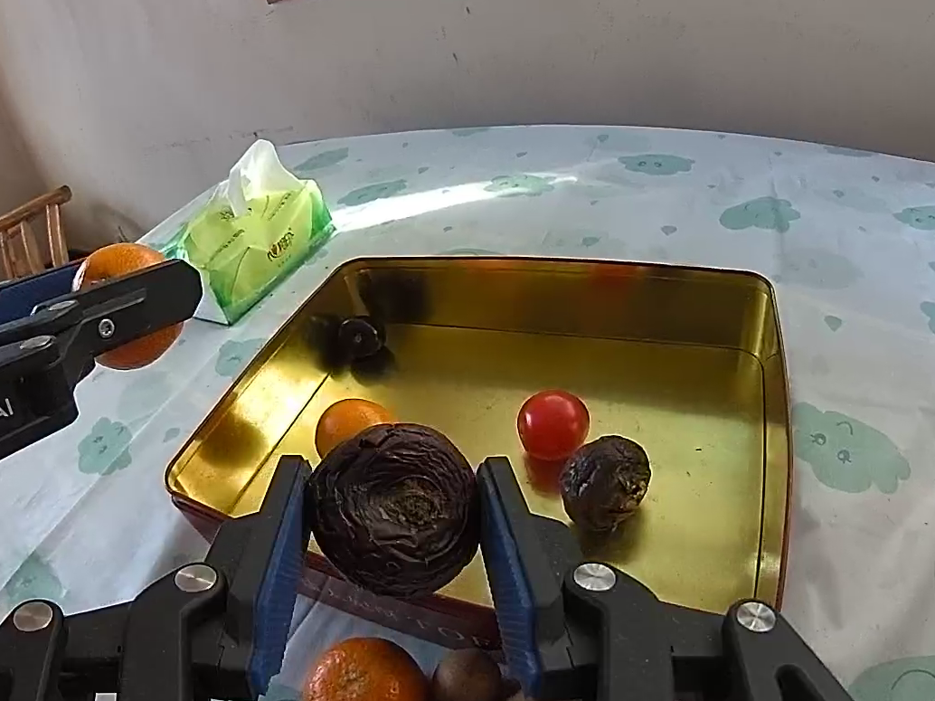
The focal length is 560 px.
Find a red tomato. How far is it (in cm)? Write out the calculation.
Location: (554, 423)
Endpoints: (517, 425), (589, 425)
Size in pixels = 589 − 517 = 72 px
Actual size ≈ 3.0 cm
Distance from the camera = focal length × actual size / size in pixels = 560 × 3.0 / 72 = 23.3 cm
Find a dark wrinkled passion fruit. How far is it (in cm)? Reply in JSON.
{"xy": [393, 497], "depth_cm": 10.8}
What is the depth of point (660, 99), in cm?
56.3
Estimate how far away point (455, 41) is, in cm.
68.5
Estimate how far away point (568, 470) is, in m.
0.192
